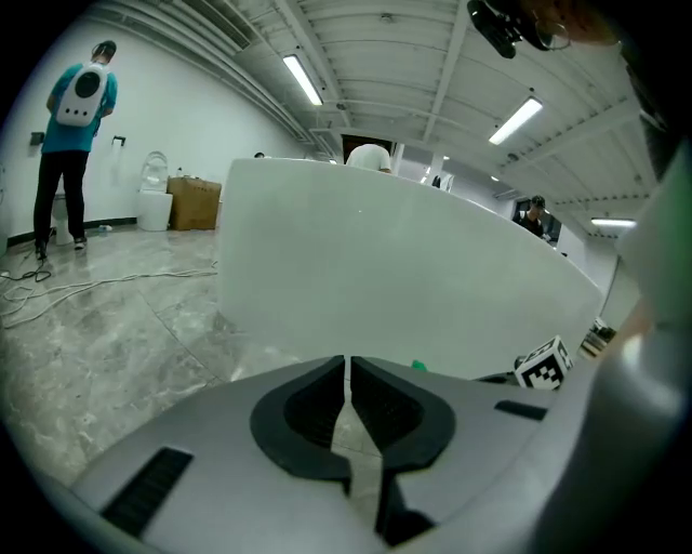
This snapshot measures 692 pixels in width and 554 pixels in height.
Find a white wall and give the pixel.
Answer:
[162, 119]

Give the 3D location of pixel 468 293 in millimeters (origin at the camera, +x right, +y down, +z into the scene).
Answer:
(280, 42, 320)

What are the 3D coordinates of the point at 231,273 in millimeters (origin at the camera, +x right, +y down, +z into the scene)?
(-382, -8, 486)

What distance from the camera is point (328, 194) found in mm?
350

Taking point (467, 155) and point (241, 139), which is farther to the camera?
point (467, 155)

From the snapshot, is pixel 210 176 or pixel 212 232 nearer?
pixel 212 232

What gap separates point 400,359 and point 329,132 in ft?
16.25

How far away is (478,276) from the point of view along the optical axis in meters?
0.31

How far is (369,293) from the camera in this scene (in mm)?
379

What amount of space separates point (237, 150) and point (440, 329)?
403.2 cm

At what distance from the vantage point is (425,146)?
9.332 ft

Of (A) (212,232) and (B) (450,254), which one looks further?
(A) (212,232)

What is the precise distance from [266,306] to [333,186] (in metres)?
0.39

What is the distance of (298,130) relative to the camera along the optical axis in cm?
320.7

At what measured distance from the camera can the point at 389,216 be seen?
0.33 m

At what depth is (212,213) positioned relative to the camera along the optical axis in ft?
6.01

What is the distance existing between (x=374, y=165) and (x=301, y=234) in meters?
1.73

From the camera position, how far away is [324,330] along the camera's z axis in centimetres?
43.6
